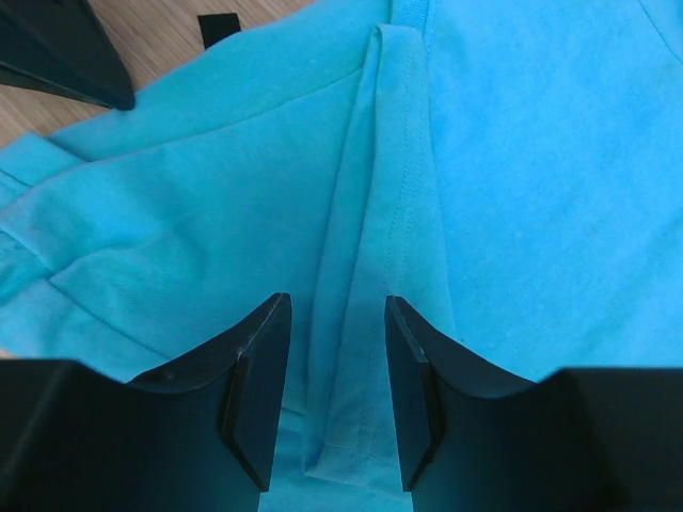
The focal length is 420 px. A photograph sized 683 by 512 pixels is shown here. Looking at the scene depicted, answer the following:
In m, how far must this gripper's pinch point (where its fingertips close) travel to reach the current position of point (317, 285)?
0.011

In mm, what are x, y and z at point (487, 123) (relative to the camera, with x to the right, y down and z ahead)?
(61, -56, 176)

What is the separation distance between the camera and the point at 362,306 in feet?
0.497

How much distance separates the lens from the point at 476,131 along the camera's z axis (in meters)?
0.175

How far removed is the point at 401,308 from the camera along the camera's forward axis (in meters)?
0.128

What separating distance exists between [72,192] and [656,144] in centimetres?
23.9

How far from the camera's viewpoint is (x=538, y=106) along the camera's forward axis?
0.593 ft

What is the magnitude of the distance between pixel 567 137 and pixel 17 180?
210mm

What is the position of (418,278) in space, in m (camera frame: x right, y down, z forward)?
(0.028, 0.009, 0.156)

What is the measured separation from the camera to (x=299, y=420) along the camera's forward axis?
0.151 m

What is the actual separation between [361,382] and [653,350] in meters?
0.132

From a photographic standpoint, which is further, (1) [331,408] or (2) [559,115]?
(2) [559,115]

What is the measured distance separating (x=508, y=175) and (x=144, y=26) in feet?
0.514

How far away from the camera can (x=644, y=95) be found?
0.190m

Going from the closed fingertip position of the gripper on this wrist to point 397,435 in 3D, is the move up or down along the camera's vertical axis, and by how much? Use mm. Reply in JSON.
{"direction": "down", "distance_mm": 31}

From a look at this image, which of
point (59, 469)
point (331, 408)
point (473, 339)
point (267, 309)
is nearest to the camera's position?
point (59, 469)

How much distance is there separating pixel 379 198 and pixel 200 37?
95mm

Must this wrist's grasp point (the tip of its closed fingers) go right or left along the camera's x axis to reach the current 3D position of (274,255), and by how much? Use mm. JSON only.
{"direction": "left", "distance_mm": 22}

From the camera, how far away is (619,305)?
17.8cm

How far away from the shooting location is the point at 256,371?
9.1cm

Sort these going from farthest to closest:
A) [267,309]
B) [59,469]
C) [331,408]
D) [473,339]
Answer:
1. [473,339]
2. [331,408]
3. [267,309]
4. [59,469]

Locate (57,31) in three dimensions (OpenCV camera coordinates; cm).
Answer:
(-8.2, -6.4, 11.9)

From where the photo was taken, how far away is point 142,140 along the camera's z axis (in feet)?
0.486

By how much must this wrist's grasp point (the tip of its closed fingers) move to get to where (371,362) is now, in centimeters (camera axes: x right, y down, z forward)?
(1.3, 2.0, 0.1)

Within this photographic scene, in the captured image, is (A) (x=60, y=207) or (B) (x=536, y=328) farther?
(B) (x=536, y=328)

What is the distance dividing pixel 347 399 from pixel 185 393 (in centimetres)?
10.2

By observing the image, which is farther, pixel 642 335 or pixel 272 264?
pixel 642 335
